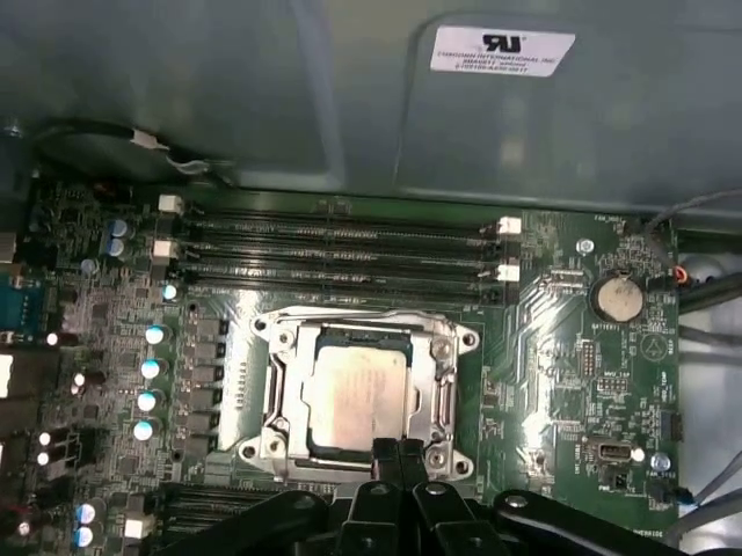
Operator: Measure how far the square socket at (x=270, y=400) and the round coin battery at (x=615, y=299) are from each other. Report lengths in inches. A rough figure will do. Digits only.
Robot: 6
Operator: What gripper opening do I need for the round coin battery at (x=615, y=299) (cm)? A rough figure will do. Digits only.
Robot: 2
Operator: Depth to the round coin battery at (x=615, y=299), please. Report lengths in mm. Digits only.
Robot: 203
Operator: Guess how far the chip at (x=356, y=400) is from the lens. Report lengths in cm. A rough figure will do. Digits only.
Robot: 20
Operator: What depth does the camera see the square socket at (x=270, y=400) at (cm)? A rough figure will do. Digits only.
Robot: 20
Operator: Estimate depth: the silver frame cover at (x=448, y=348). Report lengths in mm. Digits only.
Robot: 201
